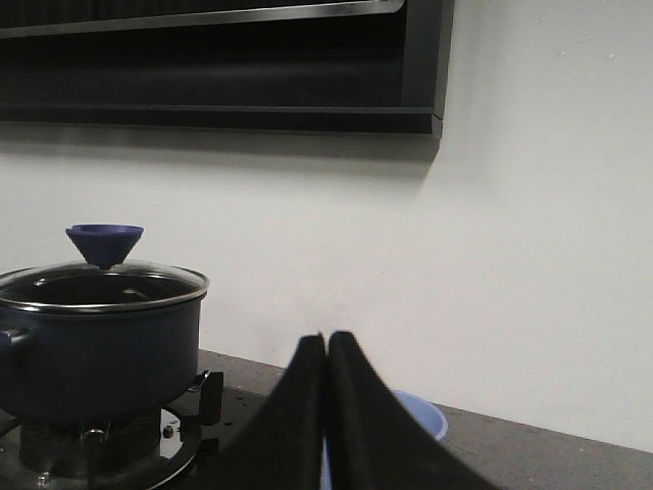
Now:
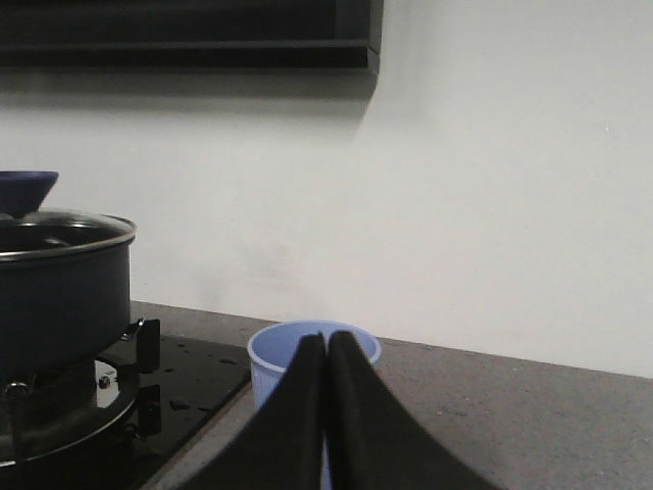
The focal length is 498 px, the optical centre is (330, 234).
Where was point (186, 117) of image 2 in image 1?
[255, 175]
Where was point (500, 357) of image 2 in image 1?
[567, 434]
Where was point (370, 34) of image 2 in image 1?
[435, 102]
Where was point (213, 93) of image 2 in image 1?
[283, 154]
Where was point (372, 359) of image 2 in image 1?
[438, 437]
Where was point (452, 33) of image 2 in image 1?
[518, 102]
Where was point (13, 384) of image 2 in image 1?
[92, 431]
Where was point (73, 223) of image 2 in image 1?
[151, 274]
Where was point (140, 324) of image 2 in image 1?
[205, 376]
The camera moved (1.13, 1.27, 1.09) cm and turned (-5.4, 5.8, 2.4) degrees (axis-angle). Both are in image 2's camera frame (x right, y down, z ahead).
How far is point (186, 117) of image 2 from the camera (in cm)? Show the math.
In image 1: (255, 175)
Lens distortion: small
Corrected for the turn = (255, 175) rotated by (5.4, -5.8, -2.4) degrees = (197, 129)
Parallax in y = 129 - 117 = 12 px
Pixels from centre = 129 - 234 = -105 px
Depth = (focal length × move down - pixels from centre × move ahead) / parallax = (498 × 1.27 - (-105) × 1.09) / 12 = (632.46 - (-114.45)) / 12 = 746.91 / 12 = 62.2 cm
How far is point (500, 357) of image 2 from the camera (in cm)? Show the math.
In image 1: (567, 434)
Lens distortion: small
Corrected for the turn = (567, 434) rotated by (5.4, -5.8, -2.4) degrees = (508, 366)
Parallax in y = 366 - 357 = 9 px, too small to triangulate
Depth ≈ 56.1 cm
